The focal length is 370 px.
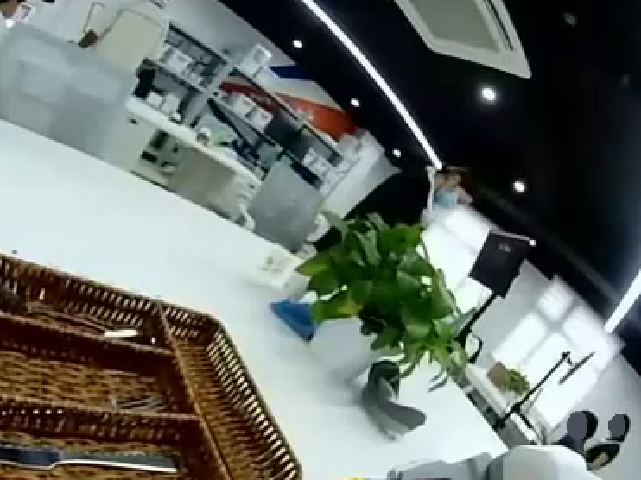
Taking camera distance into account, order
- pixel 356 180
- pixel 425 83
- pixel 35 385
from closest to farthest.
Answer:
1. pixel 35 385
2. pixel 425 83
3. pixel 356 180

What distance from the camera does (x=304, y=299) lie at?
85.7 cm

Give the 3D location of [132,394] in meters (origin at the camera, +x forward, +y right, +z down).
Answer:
(0.296, -0.182, 0.146)

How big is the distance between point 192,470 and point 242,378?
0.143 metres

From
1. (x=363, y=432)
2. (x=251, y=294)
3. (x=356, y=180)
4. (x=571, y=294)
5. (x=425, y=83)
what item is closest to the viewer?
(x=363, y=432)

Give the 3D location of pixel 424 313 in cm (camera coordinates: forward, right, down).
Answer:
(58.4, 17.5, 11.6)

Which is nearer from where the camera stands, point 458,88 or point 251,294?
point 251,294

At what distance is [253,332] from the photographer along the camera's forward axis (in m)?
0.613

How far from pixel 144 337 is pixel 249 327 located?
0.896 feet

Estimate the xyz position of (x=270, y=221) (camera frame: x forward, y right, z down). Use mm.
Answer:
(2055, -280, -104)

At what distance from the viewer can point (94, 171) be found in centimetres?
74.9

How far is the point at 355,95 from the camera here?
5126mm

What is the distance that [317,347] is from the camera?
2.342 ft

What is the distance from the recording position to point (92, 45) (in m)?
1.579

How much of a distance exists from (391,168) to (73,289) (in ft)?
19.805

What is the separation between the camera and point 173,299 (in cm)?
52.3

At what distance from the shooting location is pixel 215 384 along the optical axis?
0.407 metres

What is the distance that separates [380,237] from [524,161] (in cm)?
353.0

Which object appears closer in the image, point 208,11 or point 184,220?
point 184,220

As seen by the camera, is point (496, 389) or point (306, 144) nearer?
point (496, 389)

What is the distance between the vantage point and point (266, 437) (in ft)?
1.123

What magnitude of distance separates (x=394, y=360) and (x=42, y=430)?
68.6 cm

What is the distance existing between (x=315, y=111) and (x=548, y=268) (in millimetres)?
3876
